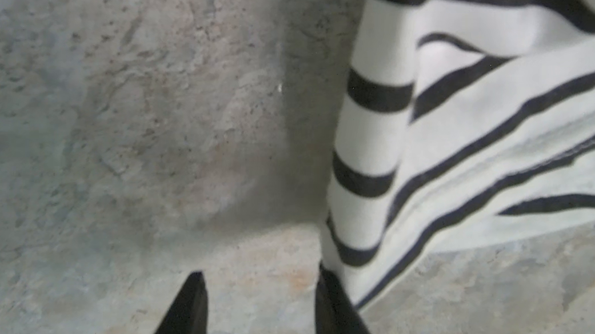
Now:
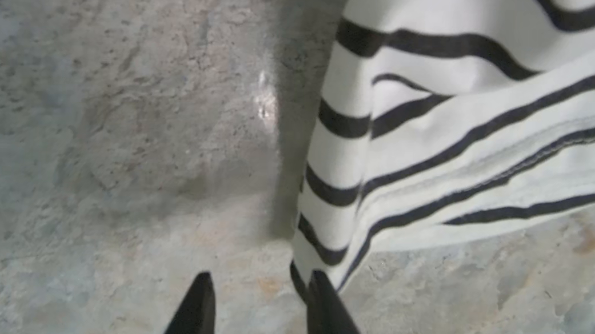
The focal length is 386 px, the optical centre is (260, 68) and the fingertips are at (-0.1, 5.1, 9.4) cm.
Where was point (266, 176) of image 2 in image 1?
[290, 159]
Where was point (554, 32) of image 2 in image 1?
out of view
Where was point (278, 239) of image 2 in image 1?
[306, 229]
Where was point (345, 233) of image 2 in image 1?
[375, 229]
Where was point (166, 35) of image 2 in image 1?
[170, 3]
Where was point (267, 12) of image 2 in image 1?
out of view
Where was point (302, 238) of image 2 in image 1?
[327, 232]
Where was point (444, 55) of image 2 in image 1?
[506, 3]
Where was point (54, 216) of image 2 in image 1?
[64, 203]
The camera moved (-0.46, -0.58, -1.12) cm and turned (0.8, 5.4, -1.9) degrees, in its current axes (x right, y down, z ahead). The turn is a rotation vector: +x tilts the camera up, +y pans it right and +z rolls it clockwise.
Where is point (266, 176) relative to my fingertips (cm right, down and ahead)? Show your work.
In image 1: (290, 159)
Lens distortion: small
Corrected for the turn = (290, 159) rotated by (-0.8, -5.4, 1.9) degrees = (250, 165)
Disparity in x = 250 - 266 = -16 px
Pixels from centre = 250 - 260 = -10 px
Depth = (focal length * move right - pixels from centre * move ahead) / disparity = (386 * (-0.46) - (-10) * (-1.12)) / (-16) = (-177.56 - 11.2) / (-16) = -188.76 / (-16) = 11.8 cm
Right of the camera ≈ 0.2 cm
Down from the camera ≈ 3.1 cm
From the fingertips = (right, down, depth) - fingertips = (0.2, 3.1, 11.8) - (-0.1, 5.1, 9.4) = (0.3, -2.0, 2.4) cm
If I closed now, would that point be between the fingertips? no
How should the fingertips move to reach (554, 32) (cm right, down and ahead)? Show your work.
In image 1: out of view, so can't triangulate
Estimated depth ≈ 7.7 cm
Right of the camera = (x - centre x) * depth / focal length = (554 - 260) * 7.7 / 386 = 5.9 cm
Down from the camera = (y - centre y) * depth / focal length = (32 - 68) * 7.7 / 386 = -0.7 cm
From the fingertips = (right, down, depth) - fingertips = (5.9, -0.7, 7.7) - (-0.1, 5.1, 9.4) = (6.0, -5.8, -1.7) cm
If I closed now, would that point be between the fingertips? no
